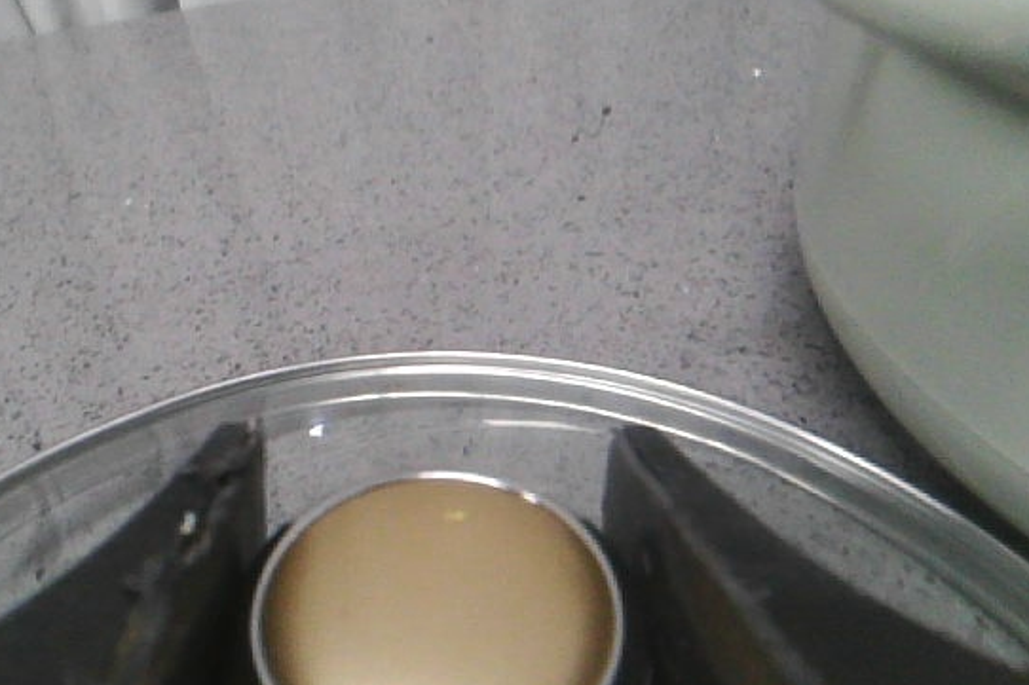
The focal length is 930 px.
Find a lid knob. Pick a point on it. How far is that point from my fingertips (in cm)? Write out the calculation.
Where the fingertips would meet: pixel (430, 539), depth ≈ 11.6 cm
Lid knob: pixel (437, 613), depth ≈ 8.5 cm
Forward = object depth − fingertip depth = 8.5 − 11.6 = -3.1 cm
Right of the fingertips ≈ 0.1 cm
Down from the fingertips ≈ -0.2 cm
Total distance = √(forward² + right² + down²) = √((-3.1)² + 0.1² + (-0.2)²) = 3.1 cm
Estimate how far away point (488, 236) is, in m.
0.304
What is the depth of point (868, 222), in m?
0.187
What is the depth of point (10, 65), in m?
0.462
